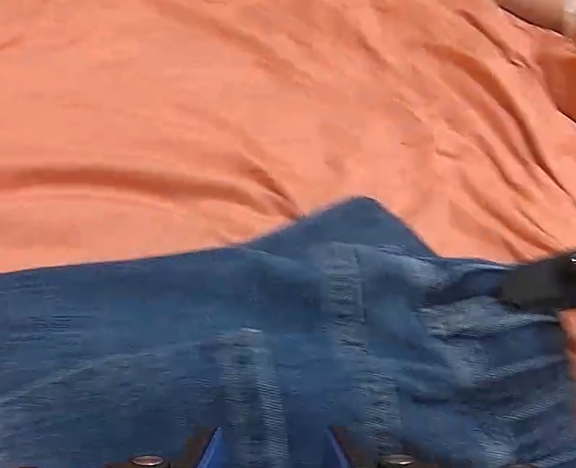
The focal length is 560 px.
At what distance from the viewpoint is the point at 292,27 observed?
790 millimetres

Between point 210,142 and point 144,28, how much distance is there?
1.004ft

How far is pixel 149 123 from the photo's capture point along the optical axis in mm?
502

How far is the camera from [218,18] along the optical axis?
2.470 feet

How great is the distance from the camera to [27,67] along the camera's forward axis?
56.6cm

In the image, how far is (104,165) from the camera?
431mm

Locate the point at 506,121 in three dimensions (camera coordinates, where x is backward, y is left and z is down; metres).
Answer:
(-0.631, -0.262, -0.141)

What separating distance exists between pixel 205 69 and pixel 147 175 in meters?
0.24

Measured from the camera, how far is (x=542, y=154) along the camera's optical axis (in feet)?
1.88

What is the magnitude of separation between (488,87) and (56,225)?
1.877ft

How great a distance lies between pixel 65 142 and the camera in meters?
0.45

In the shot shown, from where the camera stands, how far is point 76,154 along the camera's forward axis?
17.19 inches

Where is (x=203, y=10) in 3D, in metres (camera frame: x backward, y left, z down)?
(-0.772, 0.120, -0.332)

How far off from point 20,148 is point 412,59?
1.842 feet

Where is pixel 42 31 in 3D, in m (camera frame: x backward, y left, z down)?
(-0.651, 0.315, -0.274)

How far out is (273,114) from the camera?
0.57m

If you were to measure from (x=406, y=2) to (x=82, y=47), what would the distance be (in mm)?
593
